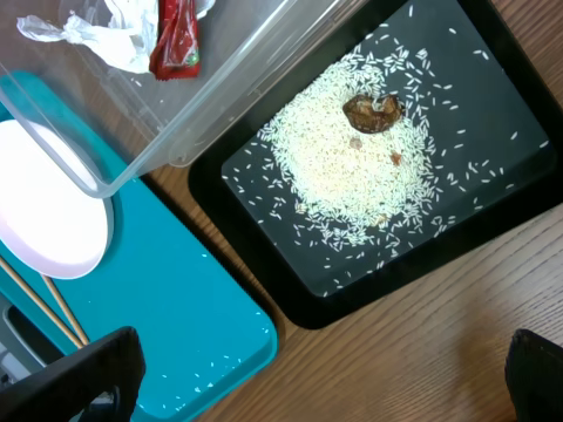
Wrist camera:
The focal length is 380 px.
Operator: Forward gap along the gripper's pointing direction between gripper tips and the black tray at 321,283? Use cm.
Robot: Estimated 24.0 cm.
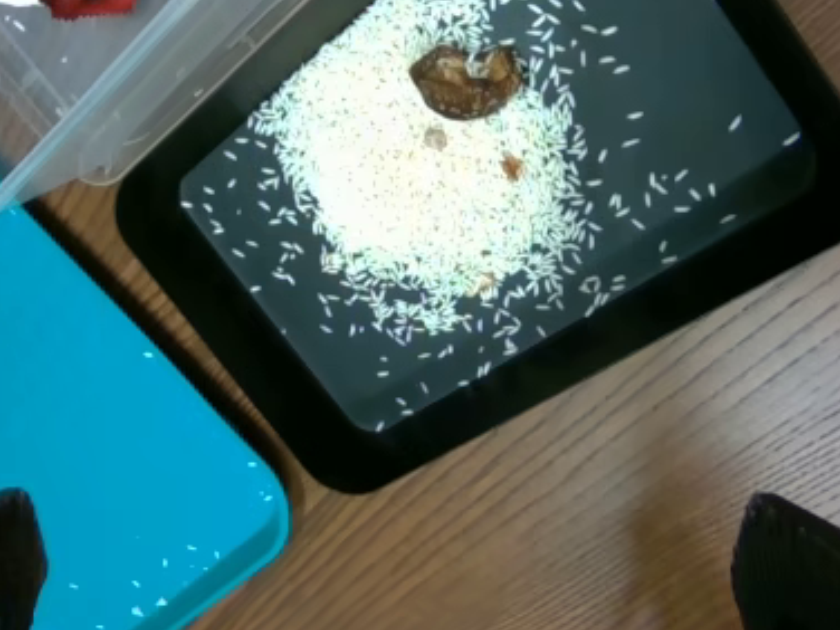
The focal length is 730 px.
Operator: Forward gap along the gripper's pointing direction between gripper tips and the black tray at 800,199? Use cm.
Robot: Estimated 20.2 cm.
